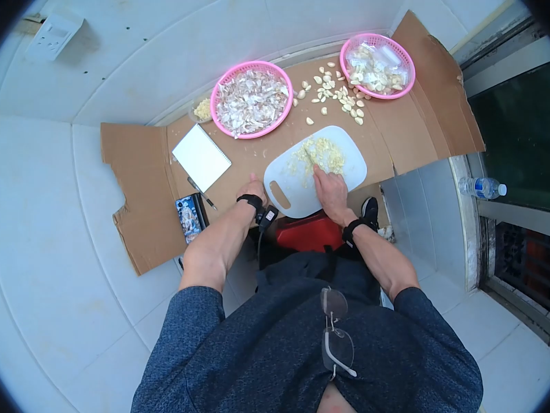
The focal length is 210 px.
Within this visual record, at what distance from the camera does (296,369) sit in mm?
169

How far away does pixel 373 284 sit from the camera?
478mm

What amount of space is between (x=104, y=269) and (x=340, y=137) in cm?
76.0

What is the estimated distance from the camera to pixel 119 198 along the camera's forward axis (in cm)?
48.8

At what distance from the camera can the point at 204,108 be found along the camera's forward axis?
0.626 metres

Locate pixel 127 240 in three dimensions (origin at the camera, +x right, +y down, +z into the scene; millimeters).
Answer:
(-407, 91, 475)

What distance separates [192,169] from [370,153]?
59.9cm

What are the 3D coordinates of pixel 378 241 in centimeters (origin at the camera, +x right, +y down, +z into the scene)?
(23.5, 7.8, 43.3)

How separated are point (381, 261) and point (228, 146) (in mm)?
563

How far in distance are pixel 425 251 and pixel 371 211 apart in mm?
470

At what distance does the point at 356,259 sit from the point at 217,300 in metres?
0.444

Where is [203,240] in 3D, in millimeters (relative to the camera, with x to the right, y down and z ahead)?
(-122, 58, 345)

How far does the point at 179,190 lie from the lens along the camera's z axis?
70.3 centimetres

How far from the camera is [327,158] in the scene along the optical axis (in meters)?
0.624

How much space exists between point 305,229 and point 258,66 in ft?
2.453

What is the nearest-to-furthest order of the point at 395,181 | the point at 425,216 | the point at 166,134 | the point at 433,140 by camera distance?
the point at 433,140
the point at 166,134
the point at 425,216
the point at 395,181

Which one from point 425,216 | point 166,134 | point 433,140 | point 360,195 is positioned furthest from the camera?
point 360,195

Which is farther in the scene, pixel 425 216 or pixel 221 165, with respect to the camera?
pixel 425 216

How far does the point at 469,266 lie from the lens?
54.4cm

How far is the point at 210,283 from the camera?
286 mm

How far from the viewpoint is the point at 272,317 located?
11.52 inches

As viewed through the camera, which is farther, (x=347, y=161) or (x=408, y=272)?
(x=347, y=161)

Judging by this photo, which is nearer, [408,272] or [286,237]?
[408,272]
